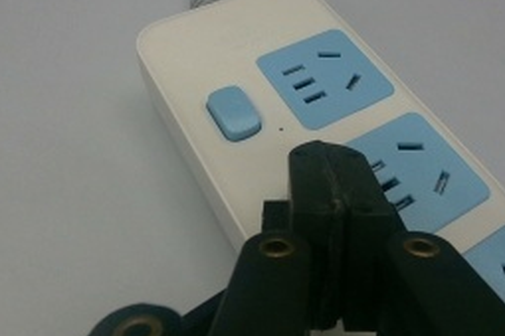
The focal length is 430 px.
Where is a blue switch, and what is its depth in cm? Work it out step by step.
Pixel: (230, 107)
Edge pixels: (216, 124), (250, 103)
Size in pixels = √((250 − 216)² + (124 − 103)²) = 40 px
Physical size ≈ 1.2 cm
Depth = focal length × physical size / size in pixels = 430 × 1.2 / 40 = 12.9 cm
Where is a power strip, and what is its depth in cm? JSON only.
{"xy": [268, 82], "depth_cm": 13.5}
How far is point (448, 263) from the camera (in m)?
0.066
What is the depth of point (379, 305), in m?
0.073
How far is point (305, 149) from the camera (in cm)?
10.2
